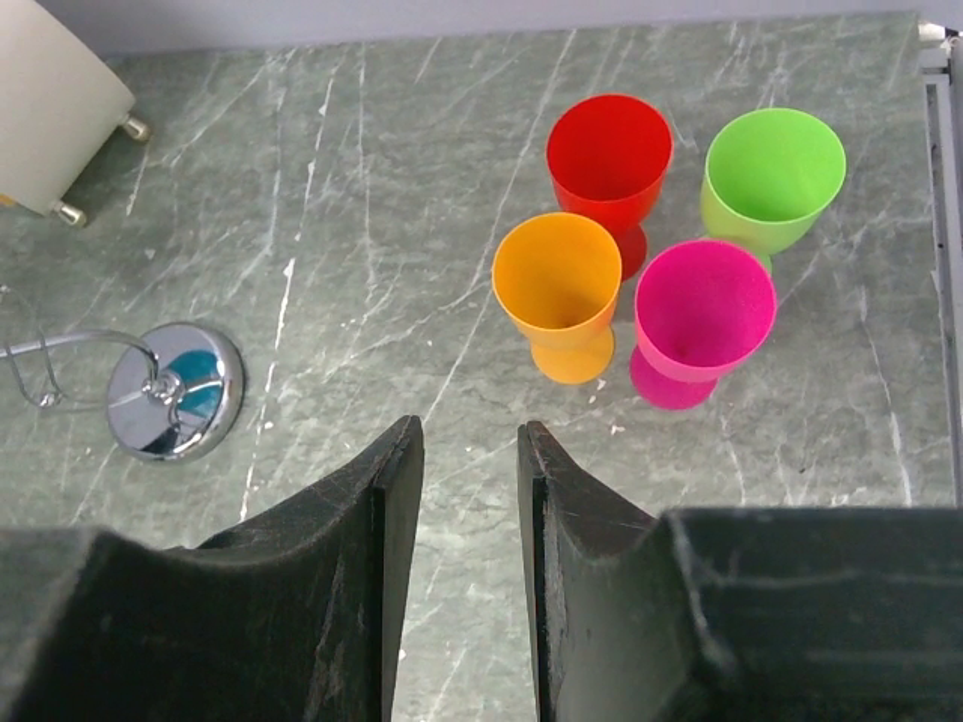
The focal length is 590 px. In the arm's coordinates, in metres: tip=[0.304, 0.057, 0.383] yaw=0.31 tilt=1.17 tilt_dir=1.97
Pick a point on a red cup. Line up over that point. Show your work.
Red cup: at (610, 143)
Going straight down, the gripper lands at: (579, 494)
Gap right in the image ≈ 0.041 m
Gap up in the image ≈ 0.248 m
Image right, in the arm's axes = (cos(yaw), sin(yaw)) = (cos(0.31), sin(0.31)) = (0.952, 0.305)
Image up, in the arm's axes = (-sin(yaw), cos(yaw)) = (-0.305, 0.952)
Move = gap right × image right + gap up × image up = 0.041 × (0.952, 0.305) + 0.248 × (-0.305, 0.952) = (-0.037, 0.249) m
Target = tip + move = (0.304, 0.057) + (-0.037, 0.249) = (0.267, 0.306) m
Length of the move = √((-0.037)² + 0.249²) = 0.252 m
Lined up before the move (within 0.02 m)? 0.252 ≥ 0.02, so no
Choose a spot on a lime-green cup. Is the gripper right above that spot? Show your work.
Lime-green cup: at (777, 158)
Going straight down, the gripper lands at: (579, 494)
Gap right in the image ≈ 0.155 m
Gap up in the image ≈ 0.222 m
Image right, in the arm's axes = (cos(yaw), sin(yaw)) = (cos(0.31), sin(0.31)) = (0.952, 0.305)
Image up, in the arm's axes = (-sin(yaw), cos(yaw)) = (-0.305, 0.952)
Move = gap right × image right + gap up × image up = 0.155 × (0.952, 0.305) + 0.222 × (-0.305, 0.952) = (0.080, 0.259) m
Target = tip + move = (0.304, 0.057) + (0.080, 0.259) = (0.384, 0.316) m
Length of the move = √(0.080² + 0.259²) = 0.271 m
Lined up (within 0.02 m)? 0.271 ≥ 0.02, so no
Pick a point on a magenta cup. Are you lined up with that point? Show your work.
Magenta cup: at (707, 307)
Going straight down, the gripper lands at: (579, 494)
Gap right in the image ≈ 0.103 m
Gap up in the image ≈ 0.124 m
Image right, in the arm's axes = (cos(yaw), sin(yaw)) = (cos(0.31), sin(0.31)) = (0.952, 0.305)
Image up, in the arm's axes = (-sin(yaw), cos(yaw)) = (-0.305, 0.952)
Move = gap right × image right + gap up × image up = 0.103 × (0.952, 0.305) + 0.124 × (-0.305, 0.952) = (0.060, 0.149) m
Target = tip + move = (0.304, 0.057) + (0.060, 0.149) = (0.364, 0.206) m
Length of the move = √(0.060² + 0.149²) = 0.161 m
Lined up (within 0.02 m)? 0.161 ≥ 0.02, so no
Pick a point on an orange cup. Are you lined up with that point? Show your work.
Orange cup: at (557, 269)
Going straight down, the gripper lands at: (579, 494)
Gap right in the image ≈ -0.003 m
Gap up in the image ≈ 0.157 m
Image right, in the arm's axes = (cos(yaw), sin(yaw)) = (cos(0.31), sin(0.31)) = (0.952, 0.305)
Image up, in the arm's axes = (-sin(yaw), cos(yaw)) = (-0.305, 0.952)
Move = gap right × image right + gap up × image up = -0.003 × (0.952, 0.305) + 0.157 × (-0.305, 0.952) = (-0.051, 0.149) m
Target = tip + move = (0.304, 0.057) + (-0.051, 0.149) = (0.253, 0.206) m
Length of the move = √((-0.051)² + 0.149²) = 0.157 m
Lined up (within 0.02 m)? 0.157 ≥ 0.02, so no
